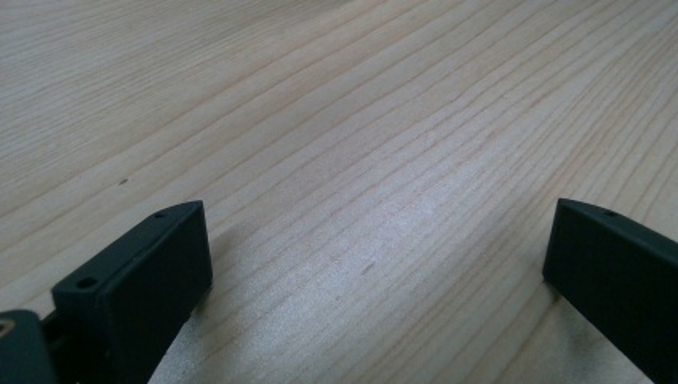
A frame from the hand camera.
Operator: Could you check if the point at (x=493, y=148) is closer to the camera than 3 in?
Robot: No.
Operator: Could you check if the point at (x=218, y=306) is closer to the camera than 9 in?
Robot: Yes.
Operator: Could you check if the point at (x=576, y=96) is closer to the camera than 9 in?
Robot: Yes.
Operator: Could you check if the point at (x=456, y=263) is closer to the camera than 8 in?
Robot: Yes.
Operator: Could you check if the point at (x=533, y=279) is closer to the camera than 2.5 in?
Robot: No.
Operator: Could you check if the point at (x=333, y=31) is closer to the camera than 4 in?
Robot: No.
